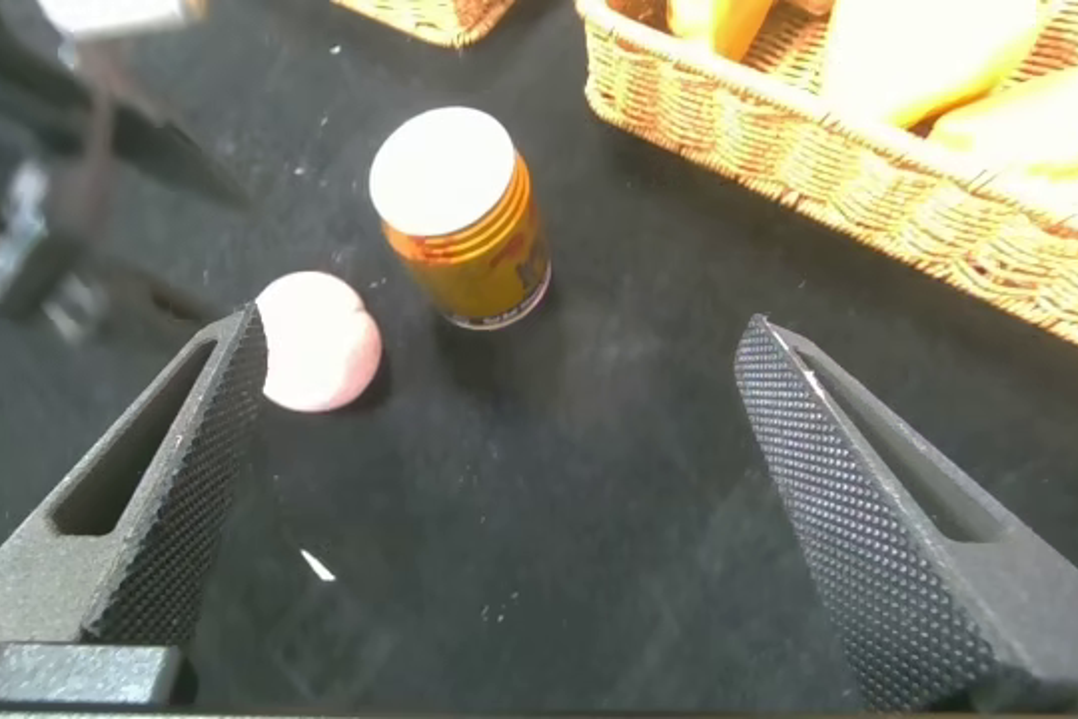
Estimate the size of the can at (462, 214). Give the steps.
Real size ≈ 10.5 cm
Edges: (415, 118), (515, 320)
Size in the image = √((515 - 415)² + (320 - 118)²) = 225 px
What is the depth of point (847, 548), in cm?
9.0
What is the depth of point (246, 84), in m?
0.438
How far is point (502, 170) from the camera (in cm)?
25.0
